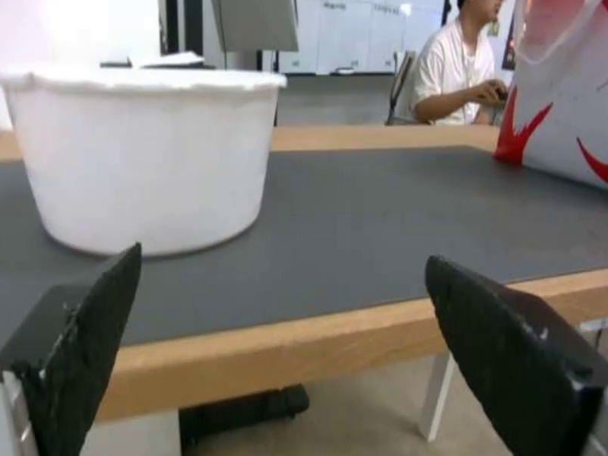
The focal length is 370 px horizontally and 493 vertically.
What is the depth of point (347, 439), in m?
1.196
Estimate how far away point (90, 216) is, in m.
0.244
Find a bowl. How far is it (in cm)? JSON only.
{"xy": [140, 152], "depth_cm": 22.3}
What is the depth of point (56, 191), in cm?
24.7
